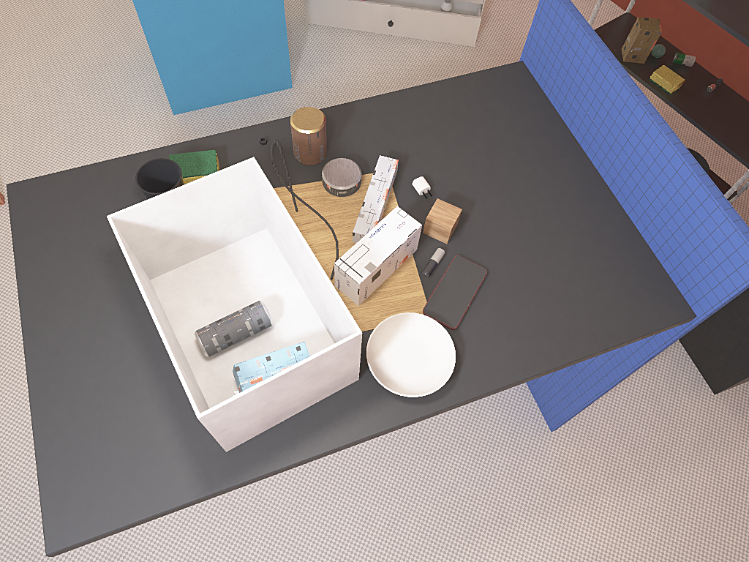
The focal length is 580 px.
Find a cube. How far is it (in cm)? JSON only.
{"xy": [442, 221], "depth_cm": 116.5}
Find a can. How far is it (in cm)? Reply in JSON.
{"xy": [233, 328], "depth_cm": 103.5}
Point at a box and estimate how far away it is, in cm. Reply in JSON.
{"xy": [377, 255], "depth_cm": 107.4}
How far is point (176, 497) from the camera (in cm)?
95.1
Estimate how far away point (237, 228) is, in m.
1.14
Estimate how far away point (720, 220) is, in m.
1.03
